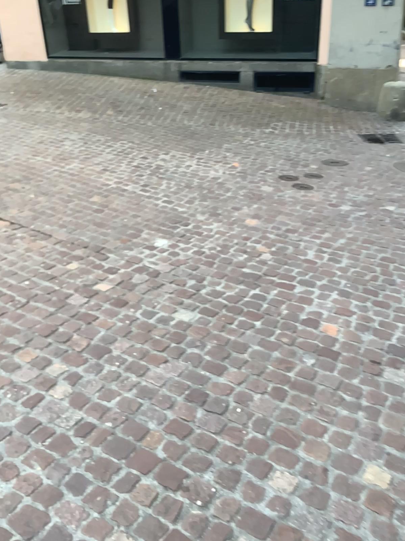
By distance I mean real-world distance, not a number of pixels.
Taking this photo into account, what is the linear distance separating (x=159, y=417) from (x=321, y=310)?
1.23m

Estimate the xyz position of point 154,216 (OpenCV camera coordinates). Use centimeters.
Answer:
(-38, -42, 425)

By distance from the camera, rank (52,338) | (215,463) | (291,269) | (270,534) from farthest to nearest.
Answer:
1. (291,269)
2. (52,338)
3. (215,463)
4. (270,534)

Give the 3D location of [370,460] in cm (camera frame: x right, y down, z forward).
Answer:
(61, 69, 200)

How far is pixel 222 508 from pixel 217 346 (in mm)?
954

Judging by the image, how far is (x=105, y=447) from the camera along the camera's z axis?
2000 mm

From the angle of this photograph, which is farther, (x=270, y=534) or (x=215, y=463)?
(x=215, y=463)

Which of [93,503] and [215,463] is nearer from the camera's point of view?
[93,503]

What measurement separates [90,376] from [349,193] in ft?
10.7

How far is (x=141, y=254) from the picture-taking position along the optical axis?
360cm

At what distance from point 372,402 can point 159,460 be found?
0.94m

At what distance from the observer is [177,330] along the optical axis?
2.76m

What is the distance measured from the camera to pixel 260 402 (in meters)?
2.28

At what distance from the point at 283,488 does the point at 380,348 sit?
3.46 feet

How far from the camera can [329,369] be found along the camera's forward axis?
2.51 meters

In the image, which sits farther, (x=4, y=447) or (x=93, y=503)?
(x=4, y=447)

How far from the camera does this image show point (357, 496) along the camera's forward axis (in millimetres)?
1857

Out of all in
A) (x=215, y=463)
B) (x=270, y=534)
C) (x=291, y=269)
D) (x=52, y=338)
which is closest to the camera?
(x=270, y=534)

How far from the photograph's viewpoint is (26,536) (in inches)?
65.2

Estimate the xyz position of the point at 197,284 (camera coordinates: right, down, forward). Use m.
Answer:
(-0.03, 0.09, 3.23)

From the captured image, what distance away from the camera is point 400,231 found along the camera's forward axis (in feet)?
13.3

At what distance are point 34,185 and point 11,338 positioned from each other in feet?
7.96

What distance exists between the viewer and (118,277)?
3.28 m
